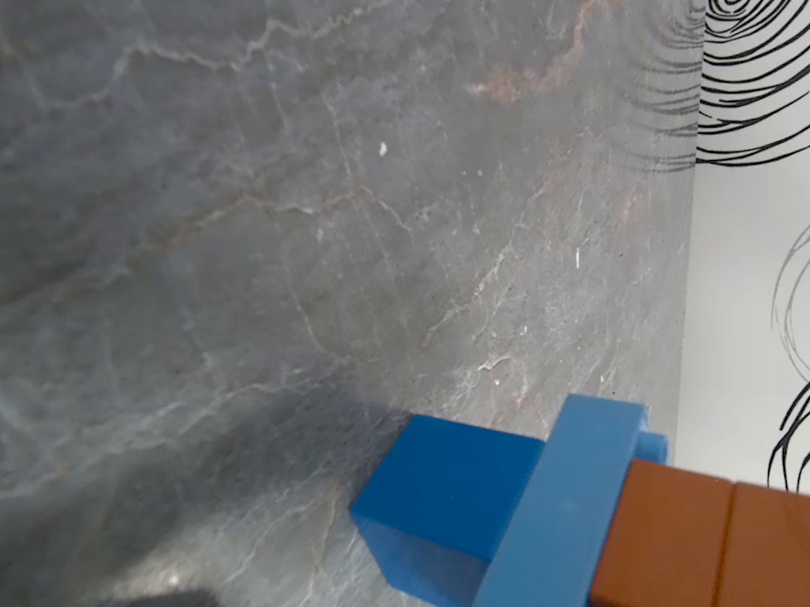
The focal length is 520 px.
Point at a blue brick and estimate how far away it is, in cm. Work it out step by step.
Position in the image: (433, 509)
Edges: (396, 587), (471, 426)
Span in the image = sqrt((471 - 396)^2 + (587 - 426)^2) = 178 px
Physical span: about 4.3 cm
Distance from the camera = focal length * physical span / span in the image = 520 * 4.3 / 178 = 12.6 cm
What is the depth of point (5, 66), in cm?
6.2
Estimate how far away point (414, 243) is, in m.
0.14
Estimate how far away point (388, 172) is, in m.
0.12
